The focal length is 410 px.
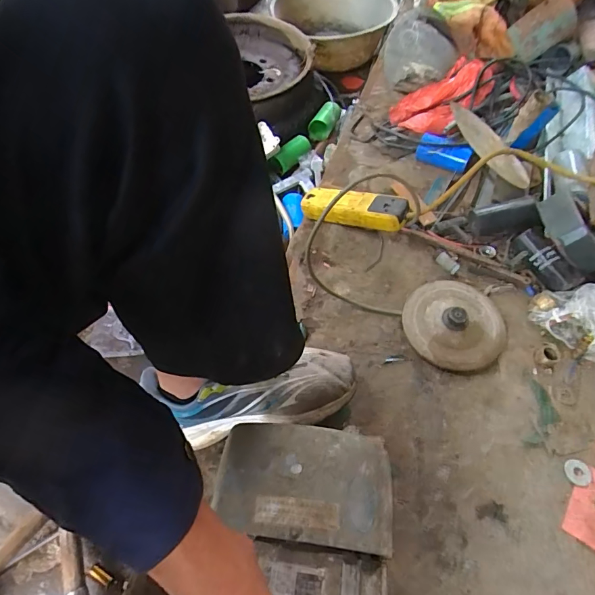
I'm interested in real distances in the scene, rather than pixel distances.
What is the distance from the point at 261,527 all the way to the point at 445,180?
684 mm

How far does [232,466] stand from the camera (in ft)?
1.20

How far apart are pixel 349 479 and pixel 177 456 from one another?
148 mm

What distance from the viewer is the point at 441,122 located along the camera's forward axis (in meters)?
0.82

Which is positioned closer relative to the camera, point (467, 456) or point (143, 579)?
point (143, 579)

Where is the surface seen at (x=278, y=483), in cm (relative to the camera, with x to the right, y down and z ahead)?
(-1.6, 15.6, 34.4)

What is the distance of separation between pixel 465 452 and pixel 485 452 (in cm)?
2.6

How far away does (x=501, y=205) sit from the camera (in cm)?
68.0

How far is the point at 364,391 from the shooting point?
57.4 centimetres

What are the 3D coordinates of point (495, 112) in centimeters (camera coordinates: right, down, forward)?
(41.7, -39.0, 86.2)

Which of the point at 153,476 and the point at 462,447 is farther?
the point at 462,447

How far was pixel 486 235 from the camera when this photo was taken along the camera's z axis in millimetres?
713

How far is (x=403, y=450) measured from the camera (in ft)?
1.76

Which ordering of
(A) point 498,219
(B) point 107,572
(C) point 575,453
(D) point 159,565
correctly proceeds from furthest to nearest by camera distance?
(A) point 498,219 → (B) point 107,572 → (C) point 575,453 → (D) point 159,565

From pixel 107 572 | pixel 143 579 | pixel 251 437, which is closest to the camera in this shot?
pixel 251 437

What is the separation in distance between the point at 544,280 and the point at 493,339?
13.9 cm

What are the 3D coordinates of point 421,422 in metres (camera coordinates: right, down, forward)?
(0.167, 0.169, 0.551)

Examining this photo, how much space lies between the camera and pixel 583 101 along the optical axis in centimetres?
76.7

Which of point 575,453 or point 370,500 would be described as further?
point 575,453

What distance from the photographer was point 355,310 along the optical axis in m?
0.64

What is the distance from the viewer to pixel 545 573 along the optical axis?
0.46 m

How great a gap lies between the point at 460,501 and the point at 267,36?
125.7 cm

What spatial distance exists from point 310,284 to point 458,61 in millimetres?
570
